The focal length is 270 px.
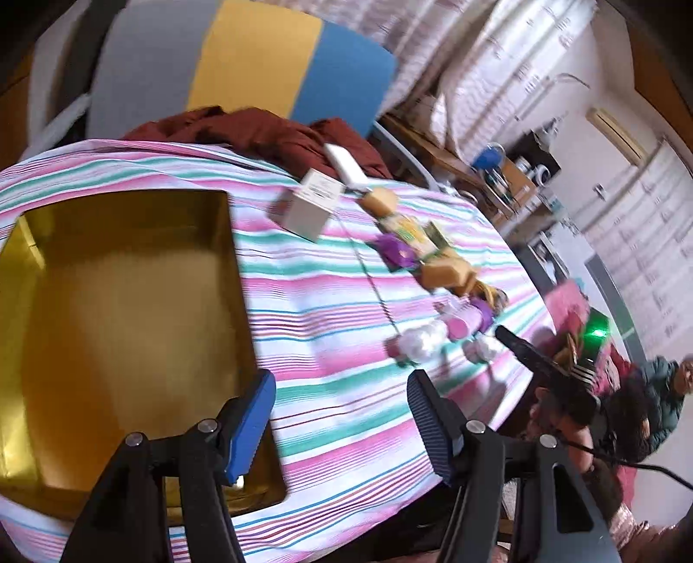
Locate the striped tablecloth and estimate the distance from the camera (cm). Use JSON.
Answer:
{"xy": [347, 303], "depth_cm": 29.5}

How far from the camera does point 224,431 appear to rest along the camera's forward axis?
73 millimetres

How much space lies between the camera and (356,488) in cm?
18.6

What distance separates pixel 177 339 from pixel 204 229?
13.1 cm

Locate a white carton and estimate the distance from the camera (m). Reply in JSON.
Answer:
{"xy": [308, 208], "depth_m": 0.291}

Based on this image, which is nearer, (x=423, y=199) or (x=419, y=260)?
(x=419, y=260)

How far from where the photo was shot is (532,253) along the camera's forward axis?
7.219 feet

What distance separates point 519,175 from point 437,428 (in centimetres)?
255.0

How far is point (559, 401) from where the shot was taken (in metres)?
0.189

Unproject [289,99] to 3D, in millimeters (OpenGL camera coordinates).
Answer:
(-181, 713, -720)

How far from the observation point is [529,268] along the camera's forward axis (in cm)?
223.4

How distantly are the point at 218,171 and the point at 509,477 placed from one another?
0.435 metres

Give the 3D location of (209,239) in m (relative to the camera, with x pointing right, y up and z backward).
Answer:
(-0.143, 0.069, -0.259)

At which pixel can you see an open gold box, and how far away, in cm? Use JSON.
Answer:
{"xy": [121, 329], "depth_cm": 17.0}

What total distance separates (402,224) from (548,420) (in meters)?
0.362

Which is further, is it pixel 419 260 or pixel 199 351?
pixel 419 260

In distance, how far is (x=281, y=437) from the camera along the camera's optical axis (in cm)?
18.8

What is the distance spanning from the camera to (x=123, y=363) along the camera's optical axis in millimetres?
158

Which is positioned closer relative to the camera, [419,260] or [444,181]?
[419,260]

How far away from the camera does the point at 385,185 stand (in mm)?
533
